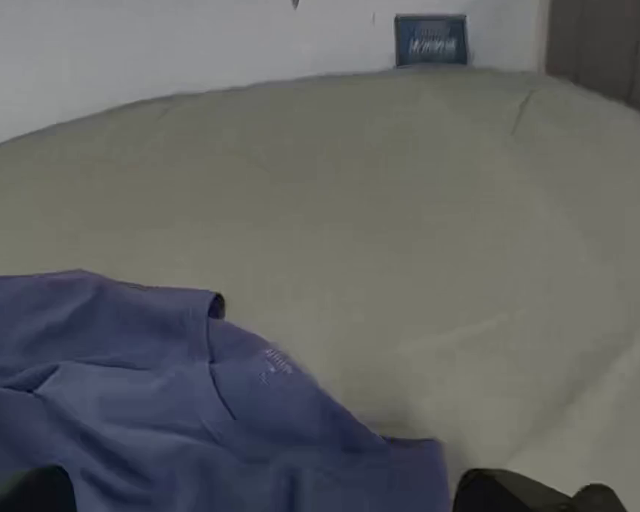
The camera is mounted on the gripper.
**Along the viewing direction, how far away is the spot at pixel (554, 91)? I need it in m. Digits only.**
0.69

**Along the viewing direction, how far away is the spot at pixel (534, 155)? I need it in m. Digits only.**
0.48

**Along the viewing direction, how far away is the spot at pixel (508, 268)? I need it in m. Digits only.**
0.33

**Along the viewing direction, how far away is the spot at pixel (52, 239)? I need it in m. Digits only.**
0.42

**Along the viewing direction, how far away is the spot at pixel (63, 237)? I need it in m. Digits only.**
0.42

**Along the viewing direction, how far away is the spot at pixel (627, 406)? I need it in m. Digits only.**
0.22

